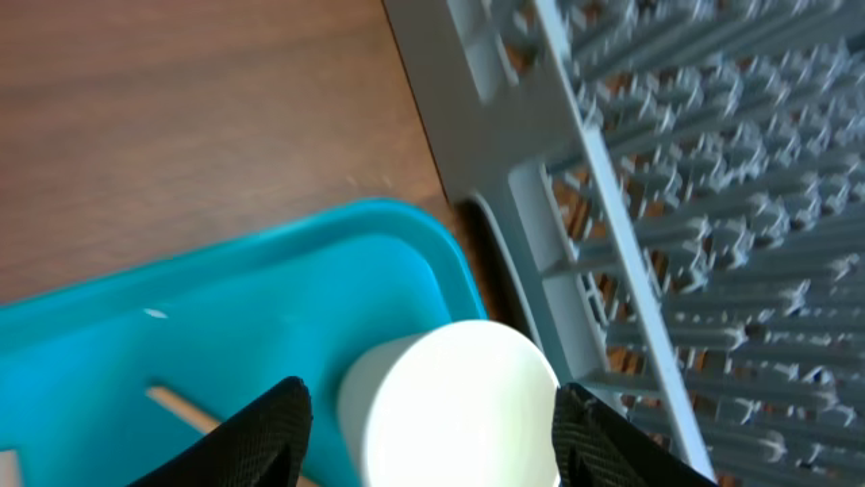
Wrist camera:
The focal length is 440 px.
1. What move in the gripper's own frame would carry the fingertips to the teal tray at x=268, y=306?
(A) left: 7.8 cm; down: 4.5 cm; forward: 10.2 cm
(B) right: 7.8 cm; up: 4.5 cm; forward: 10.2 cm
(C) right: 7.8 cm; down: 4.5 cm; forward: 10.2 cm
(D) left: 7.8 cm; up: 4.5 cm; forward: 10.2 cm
A
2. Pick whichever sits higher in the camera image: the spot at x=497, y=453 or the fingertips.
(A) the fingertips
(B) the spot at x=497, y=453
A
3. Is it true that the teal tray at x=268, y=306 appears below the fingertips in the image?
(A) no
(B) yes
A
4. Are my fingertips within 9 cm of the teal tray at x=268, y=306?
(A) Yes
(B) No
B
